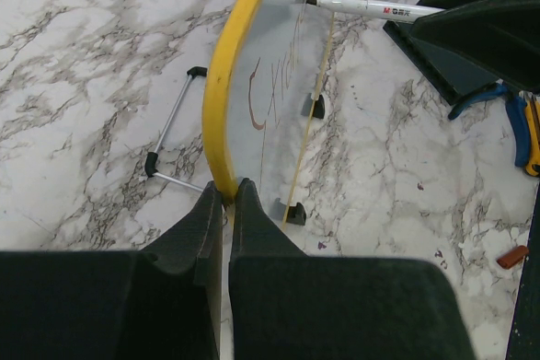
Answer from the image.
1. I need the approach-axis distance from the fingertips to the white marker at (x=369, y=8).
Approximately 11.4cm
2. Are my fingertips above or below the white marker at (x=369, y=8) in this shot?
Below
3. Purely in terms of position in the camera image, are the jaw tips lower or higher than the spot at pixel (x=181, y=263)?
Higher
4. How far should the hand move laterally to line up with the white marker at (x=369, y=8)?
7.8cm to the right
